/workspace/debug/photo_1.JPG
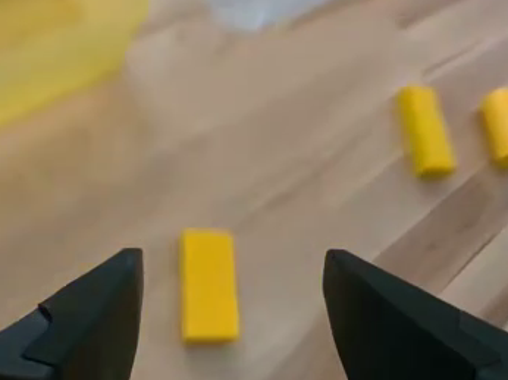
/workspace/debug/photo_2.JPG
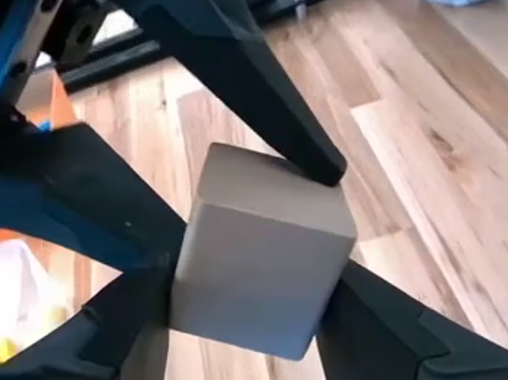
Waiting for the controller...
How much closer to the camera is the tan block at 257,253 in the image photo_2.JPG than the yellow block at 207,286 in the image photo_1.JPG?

0.175 metres.

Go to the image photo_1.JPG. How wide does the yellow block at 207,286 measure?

0.031 metres.

